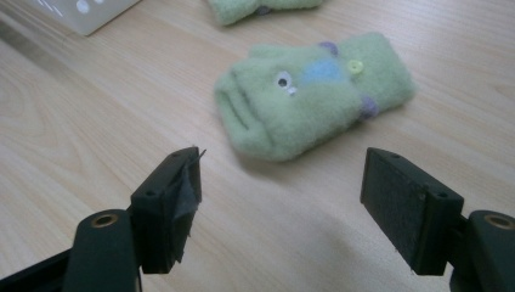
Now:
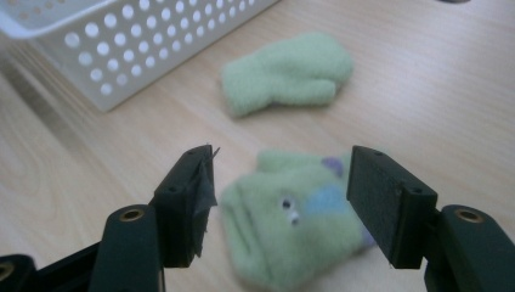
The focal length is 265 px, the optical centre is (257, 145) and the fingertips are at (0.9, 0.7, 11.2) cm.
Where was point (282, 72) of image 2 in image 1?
out of view
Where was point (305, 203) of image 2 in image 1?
[301, 74]
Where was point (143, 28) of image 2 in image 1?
out of view
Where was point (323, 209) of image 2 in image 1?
[320, 78]
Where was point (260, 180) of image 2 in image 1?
[254, 62]
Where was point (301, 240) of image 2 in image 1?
[300, 104]
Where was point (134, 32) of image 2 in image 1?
out of view
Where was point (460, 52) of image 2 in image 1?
out of view
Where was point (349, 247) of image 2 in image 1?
[349, 110]
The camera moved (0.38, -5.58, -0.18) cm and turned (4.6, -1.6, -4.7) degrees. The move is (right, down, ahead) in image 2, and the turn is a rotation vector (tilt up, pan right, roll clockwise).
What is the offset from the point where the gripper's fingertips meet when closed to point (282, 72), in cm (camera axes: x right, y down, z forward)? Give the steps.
Match in image 1: out of view, so can't triangulate
Depth by eye ≈ 22.2 cm
Right of the camera = (x - centre x) * depth / focal length = (282 - 257) * 22.2 / 265 = 2.1 cm
Down from the camera = (y - centre y) * depth / focal length = (72 - 145) * 22.2 / 265 = -6.1 cm
Offset = (right, down, depth) - fingertips = (2.1, -6.1, 22.2) - (0.9, 0.7, 11.2) = (1.2, -6.8, 11.0) cm
Would closing now pinch that exact spot? no
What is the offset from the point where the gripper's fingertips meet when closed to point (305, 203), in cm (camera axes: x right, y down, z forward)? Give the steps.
Match in image 1: (301, 74)
Lens distortion: small
Without the rotation = (301, 74) rotated by (-4.6, 1.6, 4.7) degrees = (313, 100)
Disparity in y = 100 - 203 = -103 px
Pixels from centre = 100 - 145 = -45 px
Depth = (focal length * move down - pixels from centre * move ahead) / disparity = (265 * (-5.58) - (-45) * (-0.18)) / (-103) = (-1478.7 - 8.1) / (-103) = -1486.8 / (-103) = 14.4 cm
Right of the camera = (x - centre x) * depth / focal length = (305 - 257) * 14.4 / 265 = 2.6 cm
Down from the camera = (y - centre y) * depth / focal length = (203 - 145) * 14.4 / 265 = 3.2 cm
Offset = (right, down, depth) - fingertips = (2.6, 3.2, 14.4) - (0.9, 0.7, 11.2) = (1.7, 2.5, 3.2) cm
Would closing now pinch that exact spot? no
